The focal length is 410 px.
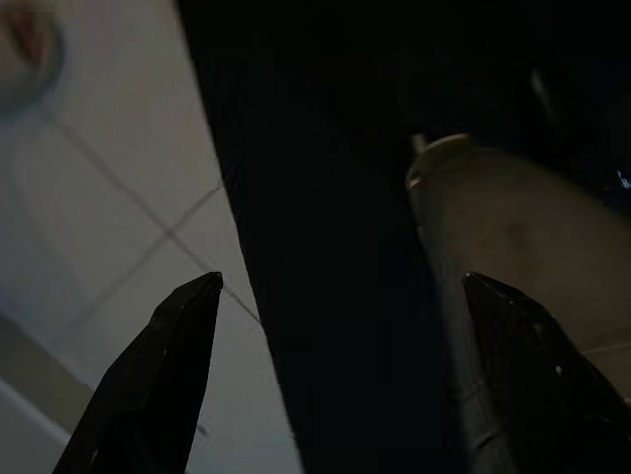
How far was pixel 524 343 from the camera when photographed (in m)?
0.080

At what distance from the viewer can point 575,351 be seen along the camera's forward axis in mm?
74

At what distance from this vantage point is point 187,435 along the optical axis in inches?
3.24

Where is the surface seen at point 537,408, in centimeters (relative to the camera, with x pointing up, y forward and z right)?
(-3.2, 7.5, 4.2)

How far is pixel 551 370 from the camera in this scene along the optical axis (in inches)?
2.82

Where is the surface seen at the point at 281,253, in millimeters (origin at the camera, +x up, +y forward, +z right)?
(-18, 455, -39)

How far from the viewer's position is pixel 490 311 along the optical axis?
3.75 inches

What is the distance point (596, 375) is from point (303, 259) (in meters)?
0.389

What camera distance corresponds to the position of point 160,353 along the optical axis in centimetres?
7.3

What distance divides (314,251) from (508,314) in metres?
0.367

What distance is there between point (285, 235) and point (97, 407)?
0.388 m

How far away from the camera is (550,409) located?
2.82 inches

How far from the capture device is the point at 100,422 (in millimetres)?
62

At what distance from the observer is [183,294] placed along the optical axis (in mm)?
91

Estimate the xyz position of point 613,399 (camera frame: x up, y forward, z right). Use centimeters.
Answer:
(-2.6, 6.6, 4.8)

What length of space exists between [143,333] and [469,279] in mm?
80
